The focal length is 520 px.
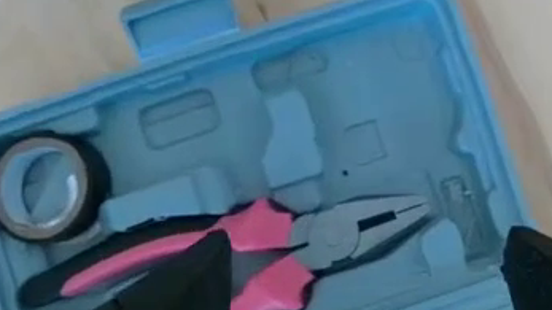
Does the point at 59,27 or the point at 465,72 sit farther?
the point at 59,27

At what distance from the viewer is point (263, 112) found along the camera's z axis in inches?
8.30

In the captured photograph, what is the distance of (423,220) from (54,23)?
0.176m

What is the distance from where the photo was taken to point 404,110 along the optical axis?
0.683 feet

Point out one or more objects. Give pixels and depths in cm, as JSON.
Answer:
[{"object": "open tool case", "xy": [384, 77], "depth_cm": 21.0}]

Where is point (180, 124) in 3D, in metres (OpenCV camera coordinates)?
(-0.038, -0.012, 0.214)

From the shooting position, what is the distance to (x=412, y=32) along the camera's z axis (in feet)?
0.686

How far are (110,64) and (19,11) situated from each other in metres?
0.045

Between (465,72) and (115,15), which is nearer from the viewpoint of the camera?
(465,72)

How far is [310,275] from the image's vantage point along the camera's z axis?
194mm

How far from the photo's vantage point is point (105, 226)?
0.205 m

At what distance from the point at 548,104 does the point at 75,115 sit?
19.4 cm

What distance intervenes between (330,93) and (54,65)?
118mm

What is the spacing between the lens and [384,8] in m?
0.200

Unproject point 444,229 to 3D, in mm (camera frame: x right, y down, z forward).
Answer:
(65, 29, 191)

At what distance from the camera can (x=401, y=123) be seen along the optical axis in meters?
0.208

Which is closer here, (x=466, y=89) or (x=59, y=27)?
(x=466, y=89)

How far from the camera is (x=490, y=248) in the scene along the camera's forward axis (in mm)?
192
